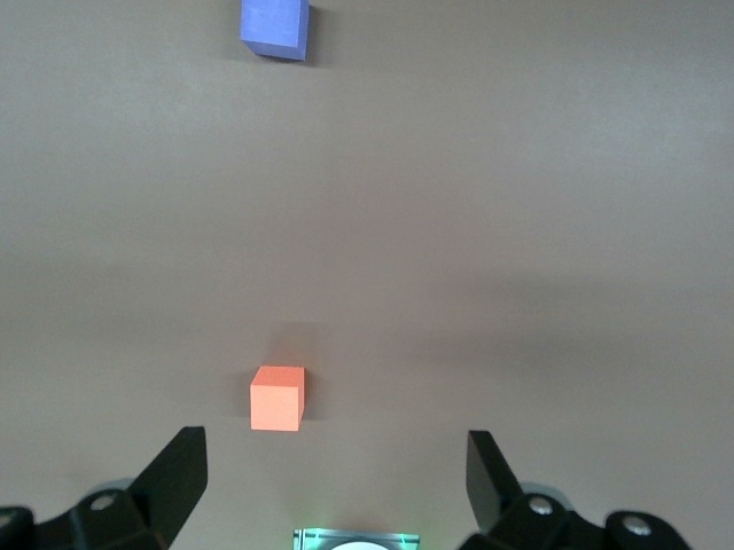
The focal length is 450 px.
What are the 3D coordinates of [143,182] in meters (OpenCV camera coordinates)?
(-0.282, -0.117, 0.550)

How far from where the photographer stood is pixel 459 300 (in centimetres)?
59.3

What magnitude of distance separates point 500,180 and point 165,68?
1.395 ft

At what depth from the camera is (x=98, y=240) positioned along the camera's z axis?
56.7cm

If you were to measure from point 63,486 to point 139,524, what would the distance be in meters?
0.728

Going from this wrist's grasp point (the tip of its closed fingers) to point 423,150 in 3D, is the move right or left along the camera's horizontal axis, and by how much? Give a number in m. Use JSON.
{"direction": "right", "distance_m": 0.077}

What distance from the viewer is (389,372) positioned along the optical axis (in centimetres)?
61.8

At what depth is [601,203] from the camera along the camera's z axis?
0.565 m

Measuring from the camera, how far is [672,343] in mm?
613

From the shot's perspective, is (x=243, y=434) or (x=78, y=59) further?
(x=243, y=434)

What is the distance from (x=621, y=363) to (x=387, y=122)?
46.2 cm

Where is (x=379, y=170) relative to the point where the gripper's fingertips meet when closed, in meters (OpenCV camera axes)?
(0.022, -0.192, 0.387)

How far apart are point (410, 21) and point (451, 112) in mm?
114

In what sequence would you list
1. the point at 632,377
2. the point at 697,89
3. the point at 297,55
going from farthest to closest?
the point at 632,377, the point at 697,89, the point at 297,55

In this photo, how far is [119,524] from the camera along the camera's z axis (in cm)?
9.9

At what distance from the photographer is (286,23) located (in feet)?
1.505

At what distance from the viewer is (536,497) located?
106mm

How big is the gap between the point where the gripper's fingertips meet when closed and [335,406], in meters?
0.484

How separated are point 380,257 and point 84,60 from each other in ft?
1.382

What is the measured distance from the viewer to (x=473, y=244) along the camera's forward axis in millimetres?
575

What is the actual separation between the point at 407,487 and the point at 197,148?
559 millimetres

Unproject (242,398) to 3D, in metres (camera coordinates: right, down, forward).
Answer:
(-0.180, 0.171, 0.624)

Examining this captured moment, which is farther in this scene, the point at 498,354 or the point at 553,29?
the point at 498,354

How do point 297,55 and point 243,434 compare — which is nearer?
point 297,55

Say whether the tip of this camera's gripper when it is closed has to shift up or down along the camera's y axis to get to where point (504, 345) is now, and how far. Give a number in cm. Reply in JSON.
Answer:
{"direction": "down", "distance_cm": 3.5}

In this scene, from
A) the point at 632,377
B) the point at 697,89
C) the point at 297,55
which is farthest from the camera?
the point at 632,377

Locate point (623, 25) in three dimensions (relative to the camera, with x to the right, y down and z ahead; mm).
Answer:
(297, -294, 515)
